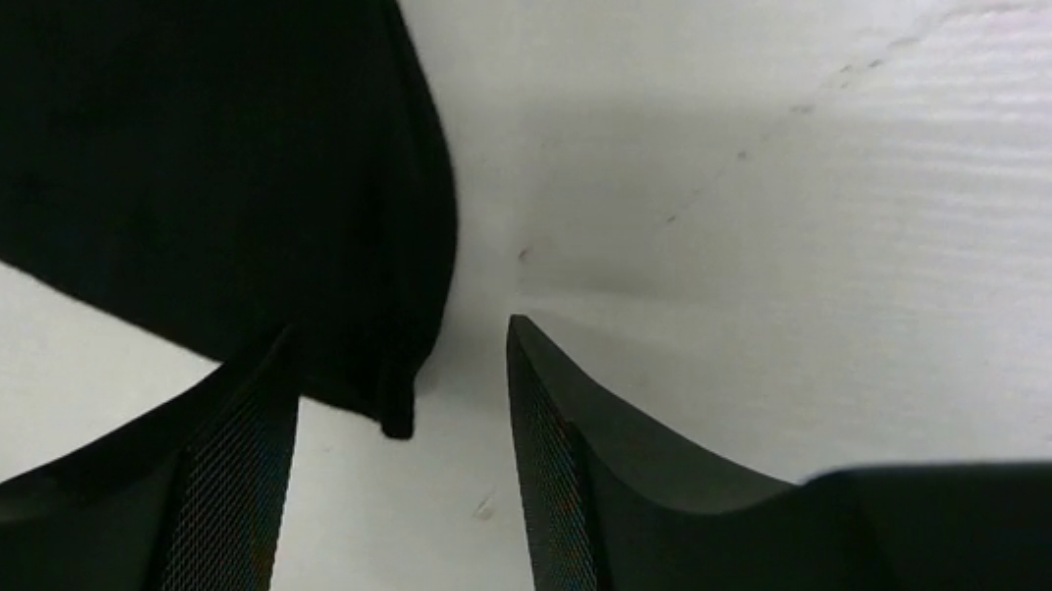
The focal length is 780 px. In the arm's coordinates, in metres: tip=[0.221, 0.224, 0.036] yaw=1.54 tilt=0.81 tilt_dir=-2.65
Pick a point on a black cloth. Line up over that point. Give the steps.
Black cloth: pixel (103, 44)
Spot straight below the gripper: (449, 308)
Gap right in the image ≈ -0.092 m
Gap up in the image ≈ 0.058 m
Image right, in the arm's axes = (cos(yaw), sin(yaw)) = (cos(1.54), sin(1.54)) = (0.031, 1.000)
Image up, in the arm's axes = (-sin(yaw), cos(yaw)) = (-1.000, 0.031)
Move = gap right × image right + gap up × image up = -0.092 × (0.031, 1.000) + 0.058 × (-1.000, 0.031) = (-0.061, -0.090) m
Goal = tip + move = (0.221, 0.224) + (-0.061, -0.090) = (0.160, 0.134) m
Distance to move = √((-0.061)² + (-0.090)²) = 0.109 m
Lined up to begin with (within 0.02 m)? 0.109 ≥ 0.02, so no
